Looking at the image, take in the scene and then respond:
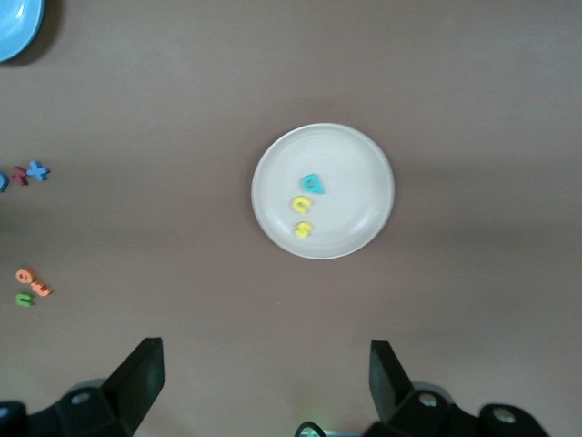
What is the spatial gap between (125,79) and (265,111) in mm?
201

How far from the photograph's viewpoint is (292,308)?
23.21 inches

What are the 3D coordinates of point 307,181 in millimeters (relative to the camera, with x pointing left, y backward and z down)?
(-21, -512, -55)

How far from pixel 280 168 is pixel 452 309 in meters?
0.361

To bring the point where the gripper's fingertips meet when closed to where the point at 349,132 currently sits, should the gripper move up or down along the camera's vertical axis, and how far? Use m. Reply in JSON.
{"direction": "up", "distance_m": 0.178}

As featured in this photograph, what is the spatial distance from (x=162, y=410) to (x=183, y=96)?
58.2 cm

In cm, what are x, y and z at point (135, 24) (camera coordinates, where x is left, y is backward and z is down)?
(21.2, -46.6, -26.2)

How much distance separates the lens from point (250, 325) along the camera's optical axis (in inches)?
23.82

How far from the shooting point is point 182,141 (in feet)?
1.679

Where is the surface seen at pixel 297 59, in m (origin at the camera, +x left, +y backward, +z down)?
(-0.006, -0.469, -0.214)

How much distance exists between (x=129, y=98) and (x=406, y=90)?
1.270 ft

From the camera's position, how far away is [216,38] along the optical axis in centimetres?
46.6

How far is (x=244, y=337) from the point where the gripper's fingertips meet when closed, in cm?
47.9

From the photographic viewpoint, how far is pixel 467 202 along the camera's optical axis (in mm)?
516

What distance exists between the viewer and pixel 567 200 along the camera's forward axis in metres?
0.507

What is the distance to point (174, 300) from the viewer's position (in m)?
0.598

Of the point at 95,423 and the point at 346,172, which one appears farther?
the point at 346,172

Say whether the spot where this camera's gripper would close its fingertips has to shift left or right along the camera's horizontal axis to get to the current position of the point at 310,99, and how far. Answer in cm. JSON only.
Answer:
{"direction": "right", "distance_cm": 3.5}

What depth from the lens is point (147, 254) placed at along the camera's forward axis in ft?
1.879

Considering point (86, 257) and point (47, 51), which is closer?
point (47, 51)

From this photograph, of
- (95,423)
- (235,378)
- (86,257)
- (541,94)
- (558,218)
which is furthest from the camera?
(235,378)

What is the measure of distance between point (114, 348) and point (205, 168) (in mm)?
385

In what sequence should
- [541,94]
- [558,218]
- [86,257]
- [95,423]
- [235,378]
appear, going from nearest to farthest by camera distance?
[95,423], [541,94], [558,218], [86,257], [235,378]

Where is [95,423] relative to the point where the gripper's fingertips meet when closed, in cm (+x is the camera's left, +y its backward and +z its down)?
(4.3, 6.9, -0.5)

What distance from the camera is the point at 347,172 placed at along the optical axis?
0.506 metres

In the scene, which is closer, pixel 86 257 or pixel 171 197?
pixel 171 197

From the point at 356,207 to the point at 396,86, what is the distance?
0.570 ft
